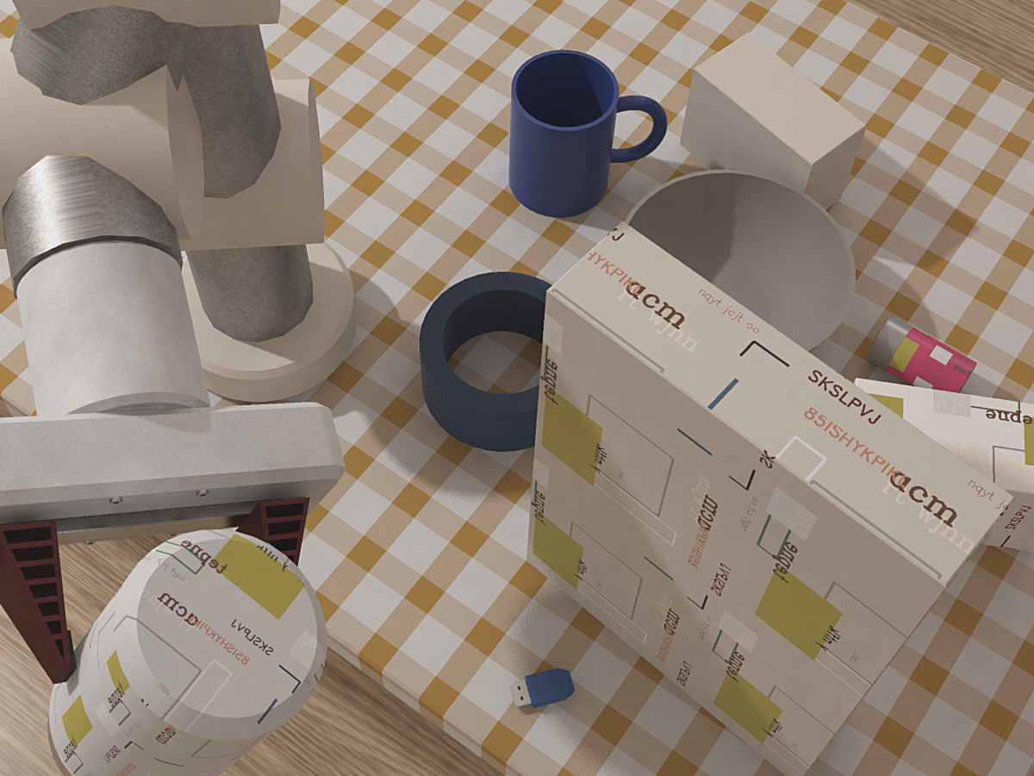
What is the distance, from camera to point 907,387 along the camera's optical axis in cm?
81.0

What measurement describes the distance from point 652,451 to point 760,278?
13.72 inches

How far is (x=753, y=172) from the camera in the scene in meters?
0.912

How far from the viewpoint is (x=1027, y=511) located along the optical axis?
79.4 centimetres

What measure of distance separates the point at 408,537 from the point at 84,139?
0.346 m

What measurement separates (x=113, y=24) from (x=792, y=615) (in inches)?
15.18

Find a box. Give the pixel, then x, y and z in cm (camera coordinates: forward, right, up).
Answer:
(736, 499), at (58.8, 9.3, -4.8)

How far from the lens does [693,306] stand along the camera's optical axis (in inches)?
22.79

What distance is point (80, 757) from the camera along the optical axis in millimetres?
516

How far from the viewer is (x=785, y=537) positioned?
22.82 inches

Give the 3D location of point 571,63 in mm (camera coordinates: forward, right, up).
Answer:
(922, 37, 217)

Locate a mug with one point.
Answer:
[573,154]

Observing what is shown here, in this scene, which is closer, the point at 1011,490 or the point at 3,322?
the point at 1011,490

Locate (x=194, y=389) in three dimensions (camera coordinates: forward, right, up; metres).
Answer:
(0.552, -0.129, -0.001)

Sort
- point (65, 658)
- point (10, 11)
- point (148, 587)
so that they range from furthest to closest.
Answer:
point (10, 11)
point (65, 658)
point (148, 587)

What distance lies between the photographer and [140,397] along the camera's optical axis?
1.750 ft

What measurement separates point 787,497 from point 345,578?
34.2 cm

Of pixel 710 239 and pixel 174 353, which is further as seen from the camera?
pixel 710 239

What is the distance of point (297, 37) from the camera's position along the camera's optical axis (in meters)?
1.038
